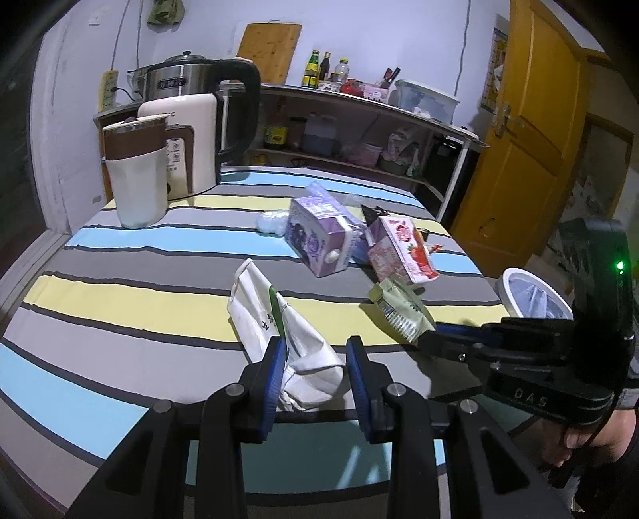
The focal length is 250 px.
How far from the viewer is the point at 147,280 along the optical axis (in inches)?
7.45

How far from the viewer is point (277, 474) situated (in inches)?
3.99

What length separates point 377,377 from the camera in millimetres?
87

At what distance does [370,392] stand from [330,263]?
0.159 meters

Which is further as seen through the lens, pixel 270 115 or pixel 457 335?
pixel 270 115

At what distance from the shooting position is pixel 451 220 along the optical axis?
1130 mm

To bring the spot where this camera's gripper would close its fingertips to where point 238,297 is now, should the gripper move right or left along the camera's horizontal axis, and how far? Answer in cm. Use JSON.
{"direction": "left", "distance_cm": 4.9}

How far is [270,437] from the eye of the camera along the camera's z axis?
0.119 meters

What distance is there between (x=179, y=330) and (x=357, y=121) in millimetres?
1381

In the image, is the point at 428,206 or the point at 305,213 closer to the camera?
the point at 305,213

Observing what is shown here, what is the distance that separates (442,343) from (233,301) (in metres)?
0.144

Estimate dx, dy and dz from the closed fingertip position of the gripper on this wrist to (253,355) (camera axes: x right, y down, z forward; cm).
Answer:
(-3.7, 1.1, 0.8)

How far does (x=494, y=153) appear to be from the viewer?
0.811m

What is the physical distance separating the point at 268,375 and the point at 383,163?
1.300m

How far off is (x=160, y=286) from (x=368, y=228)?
0.668 feet

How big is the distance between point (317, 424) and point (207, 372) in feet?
0.255

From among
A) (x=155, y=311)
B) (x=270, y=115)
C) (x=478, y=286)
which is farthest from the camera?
(x=270, y=115)

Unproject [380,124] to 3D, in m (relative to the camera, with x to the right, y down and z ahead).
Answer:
(0.356, -0.864, 1.144)

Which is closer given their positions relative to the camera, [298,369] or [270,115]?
[298,369]

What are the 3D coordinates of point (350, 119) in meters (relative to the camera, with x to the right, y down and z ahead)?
(0.187, -0.874, 1.135)

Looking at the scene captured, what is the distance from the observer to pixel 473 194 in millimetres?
964

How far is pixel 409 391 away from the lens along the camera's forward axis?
0.248 feet

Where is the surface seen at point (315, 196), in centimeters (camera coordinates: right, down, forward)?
(-0.2, -9.2, 26.3)

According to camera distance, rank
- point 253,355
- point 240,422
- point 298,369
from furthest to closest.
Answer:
point 253,355, point 298,369, point 240,422

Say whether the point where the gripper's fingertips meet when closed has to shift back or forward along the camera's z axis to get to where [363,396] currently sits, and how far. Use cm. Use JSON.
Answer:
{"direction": "back", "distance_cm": 5.3}

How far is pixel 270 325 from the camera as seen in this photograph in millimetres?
138

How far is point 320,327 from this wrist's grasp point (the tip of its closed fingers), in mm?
60
